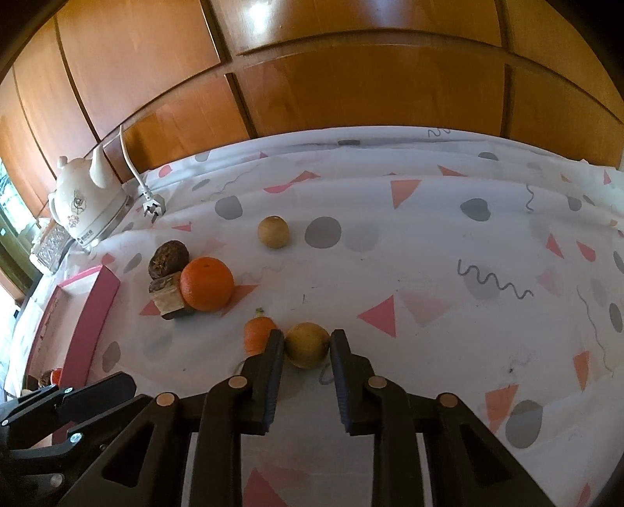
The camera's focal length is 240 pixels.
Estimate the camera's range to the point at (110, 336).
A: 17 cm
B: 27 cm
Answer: A: 17 cm
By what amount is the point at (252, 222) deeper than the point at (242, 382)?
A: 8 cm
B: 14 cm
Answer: B: 14 cm
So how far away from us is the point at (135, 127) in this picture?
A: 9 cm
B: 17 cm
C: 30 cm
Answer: C: 30 cm
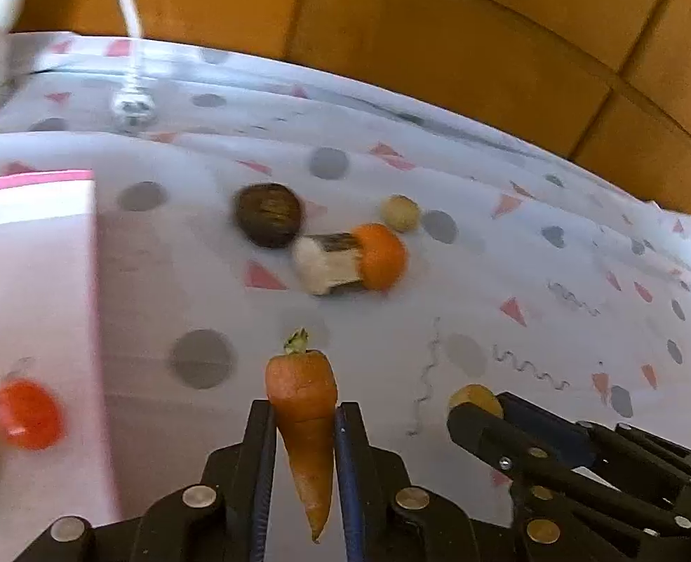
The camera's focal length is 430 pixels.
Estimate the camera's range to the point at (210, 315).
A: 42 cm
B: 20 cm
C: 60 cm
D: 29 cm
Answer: B: 20 cm
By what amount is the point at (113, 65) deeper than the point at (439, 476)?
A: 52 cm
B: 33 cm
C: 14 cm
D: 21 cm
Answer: C: 14 cm
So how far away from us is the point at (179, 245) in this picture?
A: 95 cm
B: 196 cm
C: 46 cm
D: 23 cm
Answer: D: 23 cm
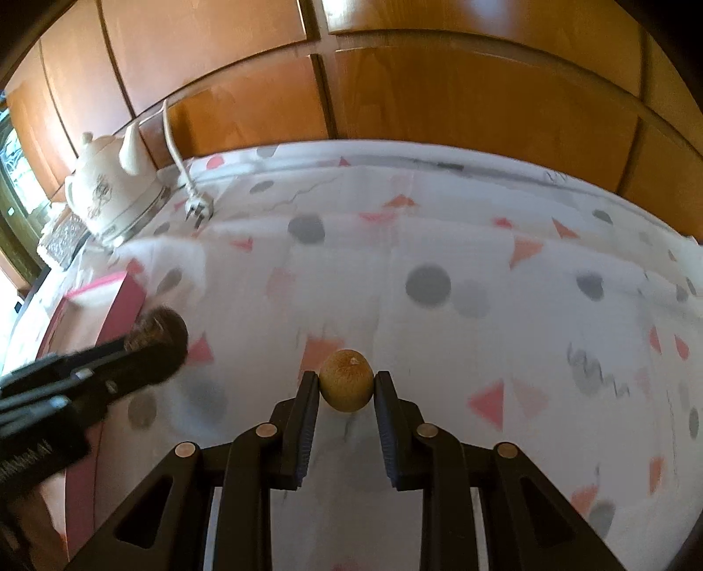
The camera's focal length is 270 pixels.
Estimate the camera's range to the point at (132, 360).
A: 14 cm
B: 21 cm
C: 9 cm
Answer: C: 9 cm
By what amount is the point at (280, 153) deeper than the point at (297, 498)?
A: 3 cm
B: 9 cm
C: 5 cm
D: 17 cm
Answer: D: 17 cm
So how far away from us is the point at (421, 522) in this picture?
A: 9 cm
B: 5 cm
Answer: A: 9 cm
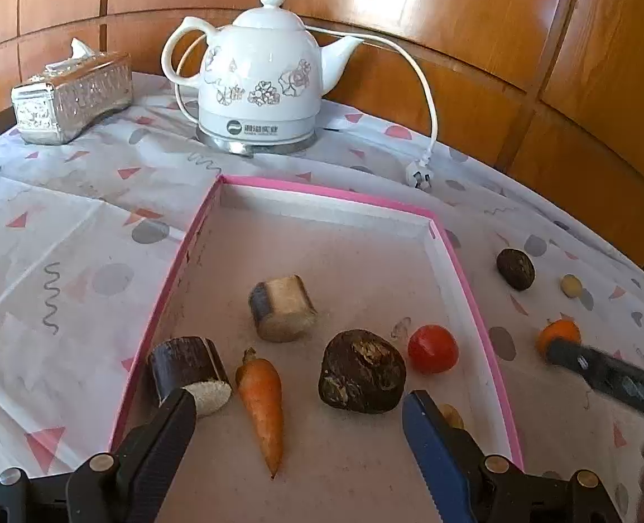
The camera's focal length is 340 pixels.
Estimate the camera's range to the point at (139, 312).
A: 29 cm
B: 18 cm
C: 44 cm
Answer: B: 18 cm
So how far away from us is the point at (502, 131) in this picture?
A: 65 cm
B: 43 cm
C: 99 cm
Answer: B: 43 cm
